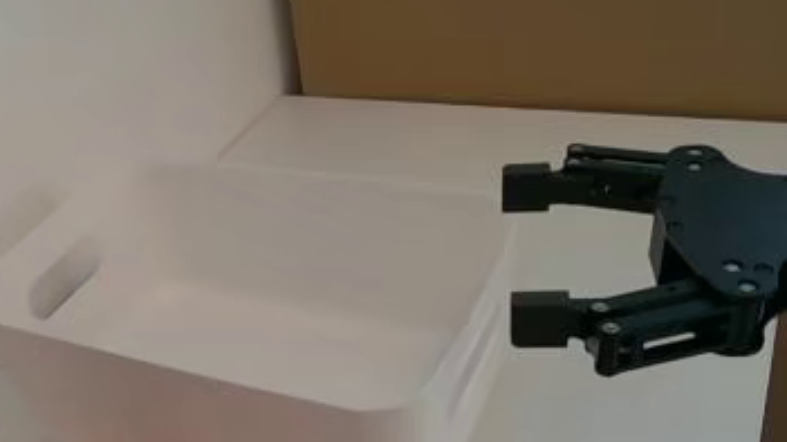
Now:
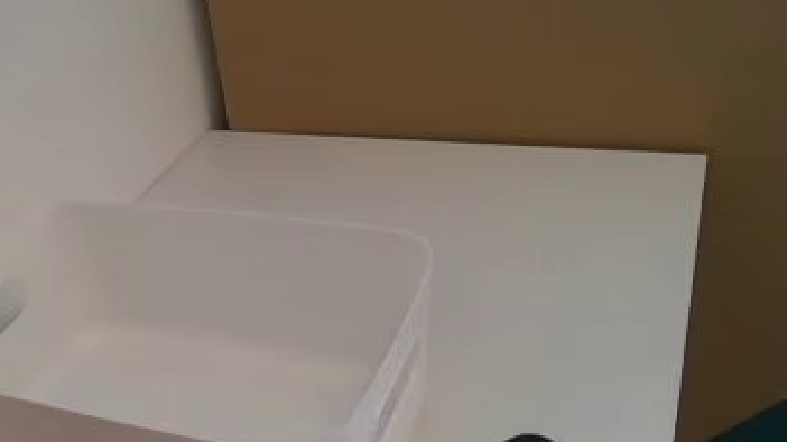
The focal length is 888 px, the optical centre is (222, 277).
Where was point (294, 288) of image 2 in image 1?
[372, 249]
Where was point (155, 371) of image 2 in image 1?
[230, 329]
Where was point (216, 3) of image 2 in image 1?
out of view
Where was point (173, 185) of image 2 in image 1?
[248, 146]
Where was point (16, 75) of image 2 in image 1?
[96, 33]
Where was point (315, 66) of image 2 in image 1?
[394, 27]
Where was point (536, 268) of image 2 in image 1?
[621, 234]
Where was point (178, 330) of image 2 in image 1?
[253, 290]
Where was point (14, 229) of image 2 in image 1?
[93, 186]
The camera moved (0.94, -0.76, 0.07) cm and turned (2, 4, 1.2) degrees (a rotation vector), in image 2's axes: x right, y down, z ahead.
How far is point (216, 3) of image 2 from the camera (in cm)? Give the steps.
In image 1: out of view, so can't triangulate
Depth by eye: about 89.5 cm
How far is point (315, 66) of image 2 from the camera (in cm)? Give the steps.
In image 1: (394, 27)
Lens distortion: small
With the camera's turn undone = (394, 27) rotated by (-2, -4, -1.2) degrees = (324, 60)
Shift in x = 324 - 315 = 9 px, too small to triangulate
Depth by eye: about 87.8 cm
